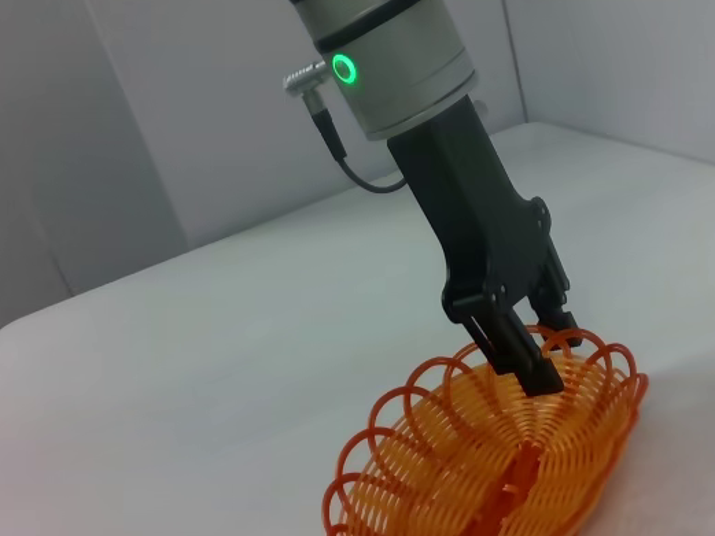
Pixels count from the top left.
Camera distance of the grey wall at <126, 110> in m? Tell me briefly.
Answer: The camera is 0.833 metres from the grey wall at <126, 110>.
How far off is pixel <474, 296> from the grey wall at <126, 110> in m? Tell me briefly.
Answer: Straight line: 0.570 metres.
How far off is pixel <549, 406> from whoever took this picture in m? Tell me briefly.
Answer: It's 0.425 metres away.
